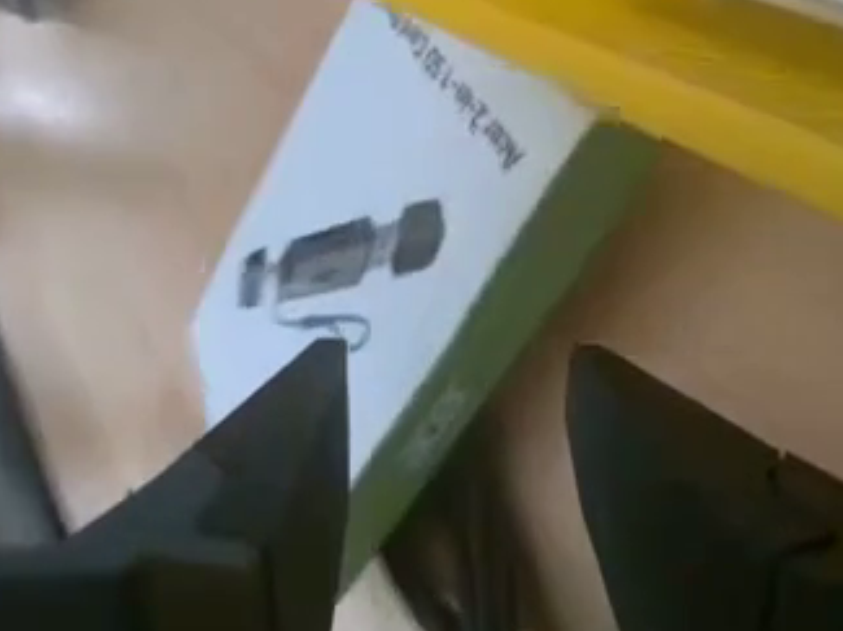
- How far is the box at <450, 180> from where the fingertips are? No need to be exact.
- 0.04 metres
